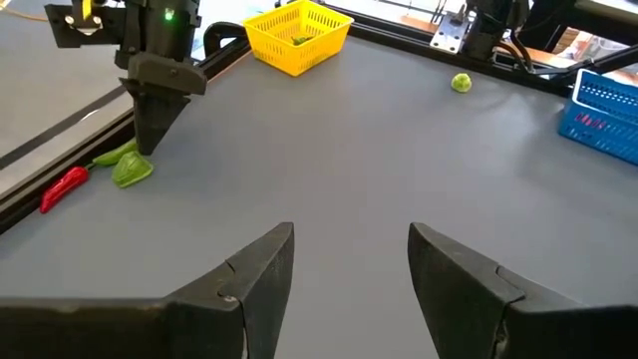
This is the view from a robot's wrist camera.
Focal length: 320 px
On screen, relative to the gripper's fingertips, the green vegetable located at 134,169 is higher.
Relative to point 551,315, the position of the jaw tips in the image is higher.
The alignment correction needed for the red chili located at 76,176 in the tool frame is 26cm left and 5cm down.
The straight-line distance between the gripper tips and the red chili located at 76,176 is 33cm.
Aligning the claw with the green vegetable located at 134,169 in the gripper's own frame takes 20cm left and 4cm down.
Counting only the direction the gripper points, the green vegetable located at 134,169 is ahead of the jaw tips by 22cm.
